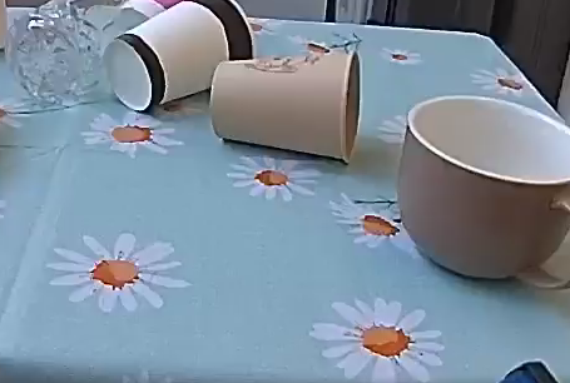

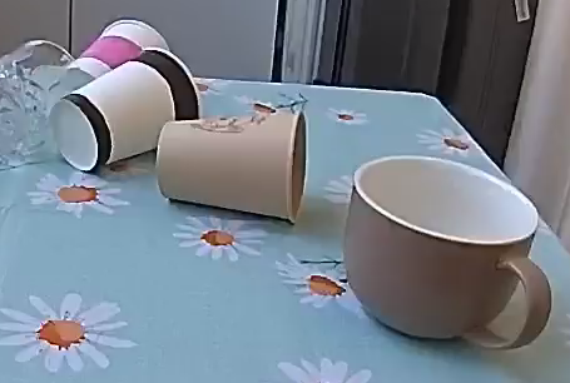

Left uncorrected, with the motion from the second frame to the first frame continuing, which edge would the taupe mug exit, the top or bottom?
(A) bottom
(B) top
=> (B)
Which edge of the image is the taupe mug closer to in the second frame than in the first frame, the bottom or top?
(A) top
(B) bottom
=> (B)
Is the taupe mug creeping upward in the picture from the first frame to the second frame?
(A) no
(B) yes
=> (A)
